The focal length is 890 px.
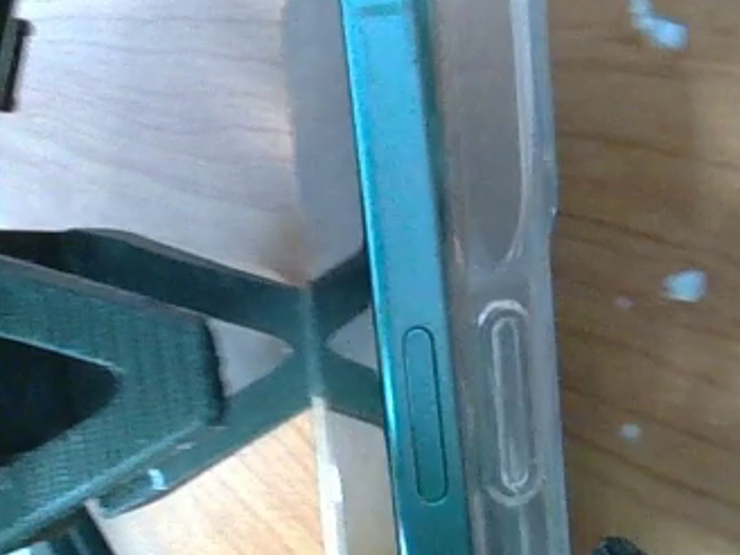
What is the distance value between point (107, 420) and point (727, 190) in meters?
0.085

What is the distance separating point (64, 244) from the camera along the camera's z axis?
0.191 metres

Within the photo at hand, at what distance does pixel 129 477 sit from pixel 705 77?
0.090m

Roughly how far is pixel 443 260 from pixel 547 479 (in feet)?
0.095

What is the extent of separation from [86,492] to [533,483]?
6.3 centimetres

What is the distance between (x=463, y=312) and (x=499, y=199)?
0.044 ft

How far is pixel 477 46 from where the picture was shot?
0.101 m

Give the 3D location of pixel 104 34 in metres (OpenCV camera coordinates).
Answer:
(-0.087, -0.079, 0.281)

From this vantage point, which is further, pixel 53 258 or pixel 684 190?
pixel 53 258

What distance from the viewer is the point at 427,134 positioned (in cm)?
10.1

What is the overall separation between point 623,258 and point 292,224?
3.44 inches

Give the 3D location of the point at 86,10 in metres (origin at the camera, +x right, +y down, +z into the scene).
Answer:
(-0.098, -0.092, 0.294)

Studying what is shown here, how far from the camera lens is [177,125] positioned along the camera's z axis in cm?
23.6

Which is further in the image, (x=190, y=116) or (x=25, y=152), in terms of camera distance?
(x=25, y=152)

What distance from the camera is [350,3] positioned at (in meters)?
0.099

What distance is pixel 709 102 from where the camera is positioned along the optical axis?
102mm

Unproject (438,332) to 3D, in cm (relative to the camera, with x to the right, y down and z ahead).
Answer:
(0.8, 0.6, 10.2)

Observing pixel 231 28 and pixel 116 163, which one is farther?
pixel 116 163

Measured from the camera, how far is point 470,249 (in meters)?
0.103

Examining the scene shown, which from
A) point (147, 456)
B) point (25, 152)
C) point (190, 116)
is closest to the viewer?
point (147, 456)

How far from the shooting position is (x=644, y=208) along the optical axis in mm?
111

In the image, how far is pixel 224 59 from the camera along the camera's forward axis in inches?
8.11

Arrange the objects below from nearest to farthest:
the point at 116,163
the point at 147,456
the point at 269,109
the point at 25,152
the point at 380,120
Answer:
1. the point at 380,120
2. the point at 147,456
3. the point at 269,109
4. the point at 116,163
5. the point at 25,152
